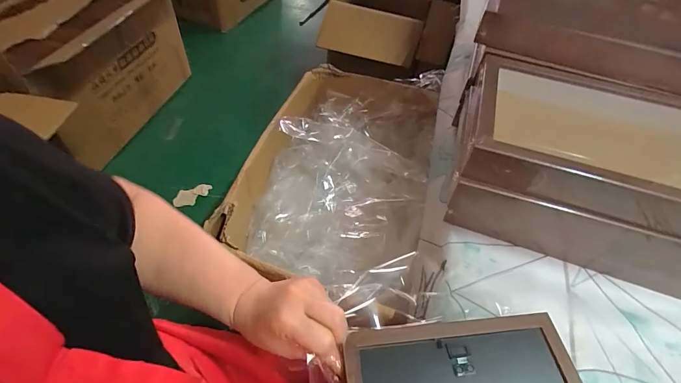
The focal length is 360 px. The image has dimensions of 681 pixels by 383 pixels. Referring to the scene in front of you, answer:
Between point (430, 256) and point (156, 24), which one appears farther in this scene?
point (156, 24)

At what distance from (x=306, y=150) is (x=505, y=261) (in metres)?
0.430

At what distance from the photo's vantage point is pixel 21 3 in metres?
1.300

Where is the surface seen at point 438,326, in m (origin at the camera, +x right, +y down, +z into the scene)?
(0.092, 0.125, 0.335)

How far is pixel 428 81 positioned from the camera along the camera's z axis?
82.0cm

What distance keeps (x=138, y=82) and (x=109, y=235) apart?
4.656 feet

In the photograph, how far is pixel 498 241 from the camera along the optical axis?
45.3cm

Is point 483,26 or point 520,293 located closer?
point 520,293

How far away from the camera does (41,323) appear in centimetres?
18.1

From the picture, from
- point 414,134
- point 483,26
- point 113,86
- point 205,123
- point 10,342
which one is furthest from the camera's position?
point 205,123

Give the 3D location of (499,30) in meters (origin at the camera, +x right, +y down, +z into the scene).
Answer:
(0.212, -0.216, 0.481)

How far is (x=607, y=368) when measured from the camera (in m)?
0.360

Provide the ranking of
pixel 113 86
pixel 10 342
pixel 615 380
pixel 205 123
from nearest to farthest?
pixel 10 342 < pixel 615 380 < pixel 113 86 < pixel 205 123

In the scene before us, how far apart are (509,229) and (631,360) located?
173mm

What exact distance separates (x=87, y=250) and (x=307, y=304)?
0.532ft

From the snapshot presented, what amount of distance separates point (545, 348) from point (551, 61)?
374 mm

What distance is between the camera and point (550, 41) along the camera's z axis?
0.475 meters

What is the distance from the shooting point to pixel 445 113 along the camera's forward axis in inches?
26.48

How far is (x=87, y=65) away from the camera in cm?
120.6

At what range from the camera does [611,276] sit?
1.412 ft

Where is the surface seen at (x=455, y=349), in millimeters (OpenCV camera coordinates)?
(104, 142, 323)

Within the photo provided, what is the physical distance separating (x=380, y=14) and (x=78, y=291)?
1424 millimetres
